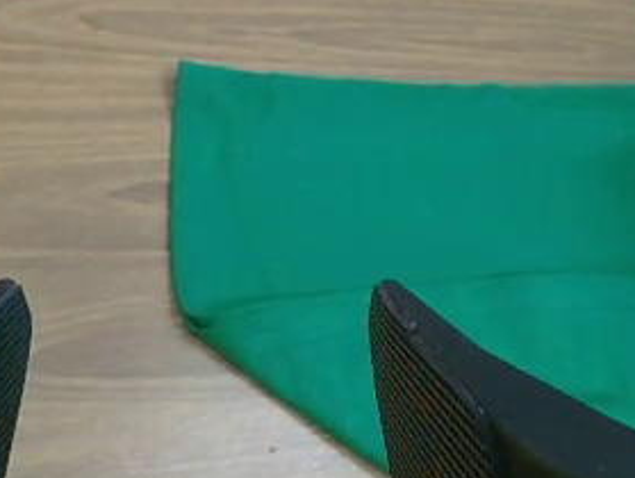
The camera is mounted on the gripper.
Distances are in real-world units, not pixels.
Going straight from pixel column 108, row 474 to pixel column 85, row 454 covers 0.5in.
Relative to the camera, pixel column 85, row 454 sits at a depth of 14.3in.
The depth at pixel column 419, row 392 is 4.6in.
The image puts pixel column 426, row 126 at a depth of 19.6in.
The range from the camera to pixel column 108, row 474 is 14.4in.
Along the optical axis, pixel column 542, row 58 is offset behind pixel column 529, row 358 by 3.1in.
